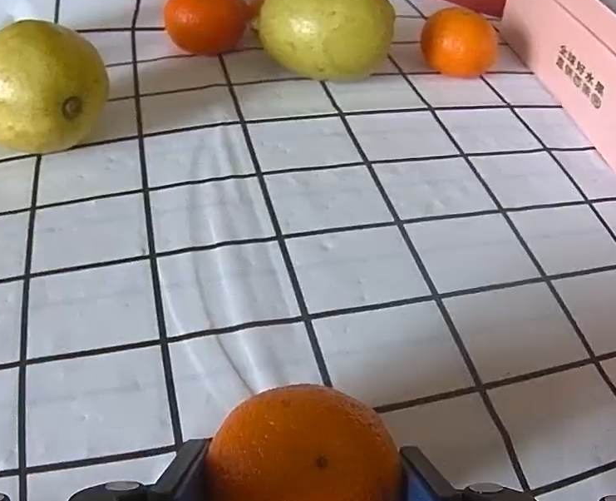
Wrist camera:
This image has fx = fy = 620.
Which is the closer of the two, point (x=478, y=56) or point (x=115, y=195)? Point (x=115, y=195)
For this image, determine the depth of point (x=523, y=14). 34.5 cm
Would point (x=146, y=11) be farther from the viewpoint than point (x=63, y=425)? Yes
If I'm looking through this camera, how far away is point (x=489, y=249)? 23.5 cm
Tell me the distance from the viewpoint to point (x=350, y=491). 11.7 cm
